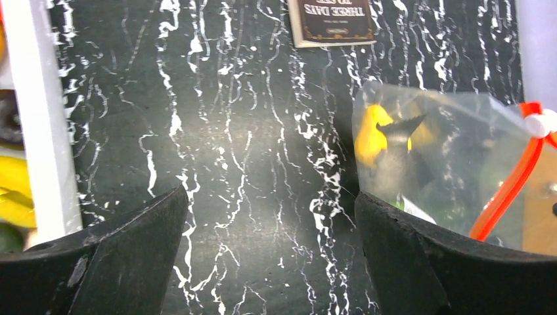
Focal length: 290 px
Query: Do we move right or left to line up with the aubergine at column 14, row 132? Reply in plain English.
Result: From the hand's current position, the aubergine at column 14, row 132 is to the left.
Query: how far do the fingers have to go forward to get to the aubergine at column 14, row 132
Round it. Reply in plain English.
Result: Ignoring sideways offset, the aubergine at column 14, row 132 is ahead of the fingertips along the approach axis by 11 cm.
